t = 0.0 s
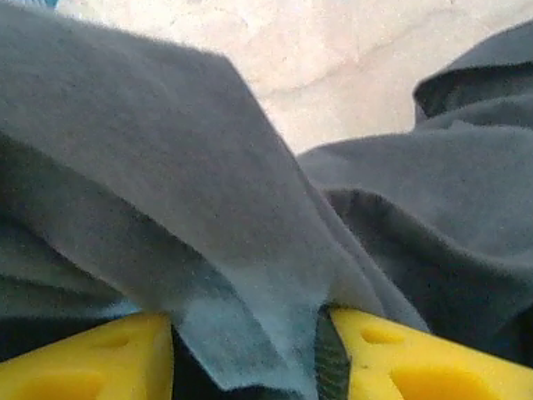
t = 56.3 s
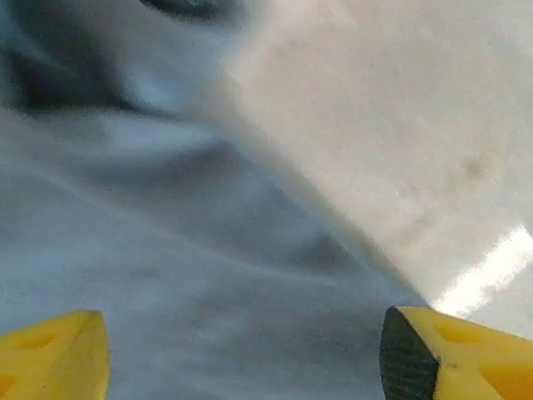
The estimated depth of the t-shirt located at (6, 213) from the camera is 0.16 m.
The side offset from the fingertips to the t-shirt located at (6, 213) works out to 0.07 m left.
